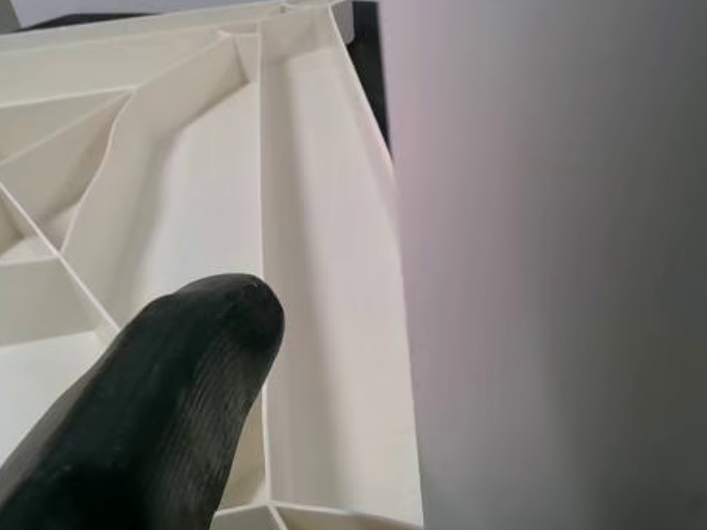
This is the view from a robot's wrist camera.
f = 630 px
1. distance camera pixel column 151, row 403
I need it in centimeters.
6.7 cm.
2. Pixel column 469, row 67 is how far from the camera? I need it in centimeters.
The camera is 4.3 cm from pixel column 469, row 67.
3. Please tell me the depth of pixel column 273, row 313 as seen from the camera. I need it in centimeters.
Depth: 8.9 cm.
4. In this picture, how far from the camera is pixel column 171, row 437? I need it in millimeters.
66 mm, roughly.
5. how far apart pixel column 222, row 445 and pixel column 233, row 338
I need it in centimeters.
About 1.3 cm apart.
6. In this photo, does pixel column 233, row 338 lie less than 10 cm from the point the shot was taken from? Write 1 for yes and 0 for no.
1
